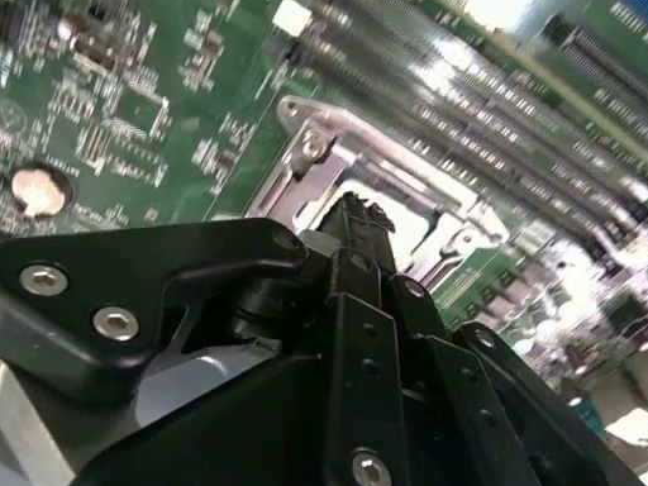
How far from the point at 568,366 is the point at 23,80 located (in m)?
0.26

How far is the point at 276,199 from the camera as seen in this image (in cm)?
18.8

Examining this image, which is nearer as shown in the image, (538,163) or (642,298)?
(538,163)

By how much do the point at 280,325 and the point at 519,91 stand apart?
0.11 metres

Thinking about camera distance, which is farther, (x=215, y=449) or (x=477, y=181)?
(x=477, y=181)

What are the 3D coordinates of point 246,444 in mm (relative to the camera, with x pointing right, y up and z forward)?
(-10, -27, 66)

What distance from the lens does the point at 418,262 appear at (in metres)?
0.20

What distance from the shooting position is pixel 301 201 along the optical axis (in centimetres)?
18.6

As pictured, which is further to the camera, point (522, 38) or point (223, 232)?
point (522, 38)

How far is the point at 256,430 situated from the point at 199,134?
13.5 cm

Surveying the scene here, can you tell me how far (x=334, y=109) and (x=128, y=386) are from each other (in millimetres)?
127

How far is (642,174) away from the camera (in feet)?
0.59

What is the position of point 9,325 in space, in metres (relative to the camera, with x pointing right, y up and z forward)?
(-0.041, -0.011, 0.065)

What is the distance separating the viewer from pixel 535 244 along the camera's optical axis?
20.0 centimetres

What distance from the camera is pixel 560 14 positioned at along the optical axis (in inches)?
6.10

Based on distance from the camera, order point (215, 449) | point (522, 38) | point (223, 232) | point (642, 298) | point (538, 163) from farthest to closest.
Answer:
point (642, 298) → point (538, 163) → point (522, 38) → point (223, 232) → point (215, 449)

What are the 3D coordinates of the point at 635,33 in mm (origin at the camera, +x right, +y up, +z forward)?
(97, 65, 157)

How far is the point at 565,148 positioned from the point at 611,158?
0.02m

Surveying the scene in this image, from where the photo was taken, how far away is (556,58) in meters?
0.16

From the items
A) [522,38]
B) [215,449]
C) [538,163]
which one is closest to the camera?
[215,449]

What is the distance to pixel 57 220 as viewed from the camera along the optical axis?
20.3 centimetres

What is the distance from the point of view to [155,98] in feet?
0.57

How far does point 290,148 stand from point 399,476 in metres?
0.13
